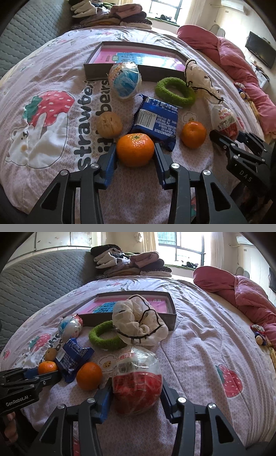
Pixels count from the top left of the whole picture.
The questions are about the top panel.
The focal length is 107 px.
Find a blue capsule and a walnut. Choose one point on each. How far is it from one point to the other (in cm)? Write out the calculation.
Blue capsule: pixel (124, 80), depth ≈ 13.0 cm
Walnut: pixel (109, 124), depth ≈ 12.0 cm
Difference in the image plane ≈ 5.9 cm
Depth difference = 13.0 - 12.0 = 1.0 cm
Distance = √(difference in the image plane² + depth difference²) = √(5.9² + 1.0²) = 6.0 cm
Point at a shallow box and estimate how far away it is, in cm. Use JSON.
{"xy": [138, 60], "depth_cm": 27.2}
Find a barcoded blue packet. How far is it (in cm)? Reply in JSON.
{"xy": [155, 120], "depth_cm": 13.1}
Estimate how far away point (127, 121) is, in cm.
14.6
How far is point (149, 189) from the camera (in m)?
0.10
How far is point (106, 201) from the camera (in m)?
0.08
